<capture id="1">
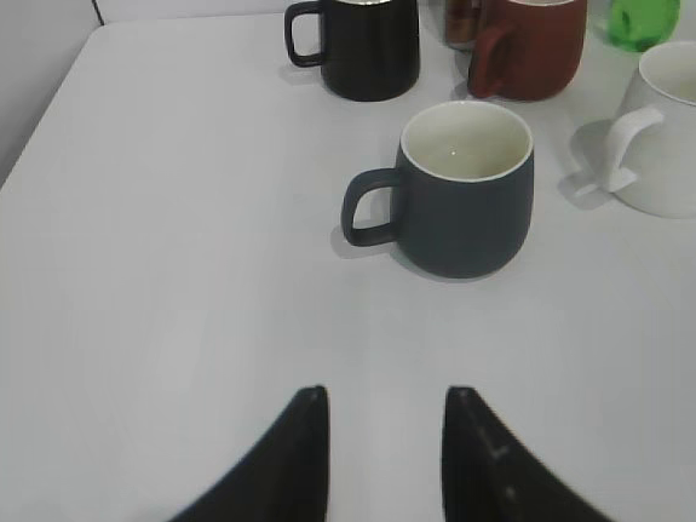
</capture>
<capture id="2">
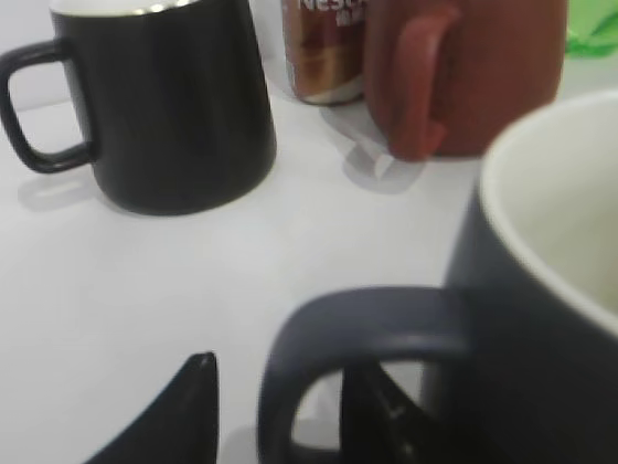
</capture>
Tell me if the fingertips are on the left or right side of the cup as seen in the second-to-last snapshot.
Left
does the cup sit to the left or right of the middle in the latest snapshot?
Left
